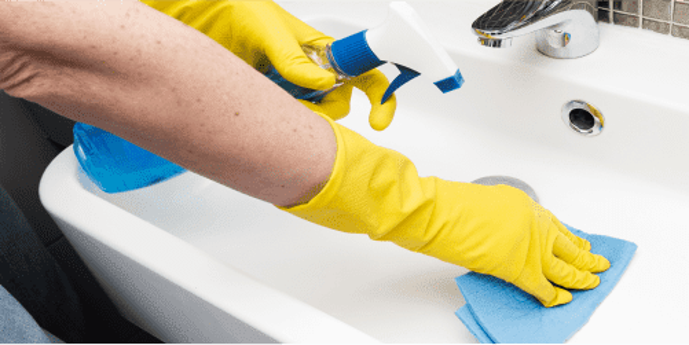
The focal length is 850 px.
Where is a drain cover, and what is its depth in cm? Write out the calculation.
Pixel: (508, 183)
Edges: (473, 180), (535, 193)
Size in pixels = sqrt((535 - 473)^2 + (193 - 180)^2) = 63 px
Real size ≈ 6.4 cm
Distance from the camera = focal length * real size / size in pixels = 850 * 6.4 / 63 = 86.3 cm
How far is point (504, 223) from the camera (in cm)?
70.7
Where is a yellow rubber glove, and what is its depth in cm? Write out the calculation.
Pixel: (451, 220)
Edges: (330, 176), (603, 270)
Size in pixels = sqrt((603 - 330)^2 + (270 - 176)^2) = 289 px
Real size ≈ 23.8 cm
Distance from the camera = focal length * real size / size in pixels = 850 * 23.8 / 289 = 70.0 cm
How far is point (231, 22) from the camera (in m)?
0.801
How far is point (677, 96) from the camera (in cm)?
74.1
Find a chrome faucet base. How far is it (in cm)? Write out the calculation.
Pixel: (570, 37)
Edges: (537, 48), (597, 28)
Size in pixels = sqrt((597 - 537)^2 + (48 - 28)^2) = 63 px
Real size ≈ 6.0 cm
Distance from the camera = focal length * real size / size in pixels = 850 * 6.0 / 63 = 81.0 cm
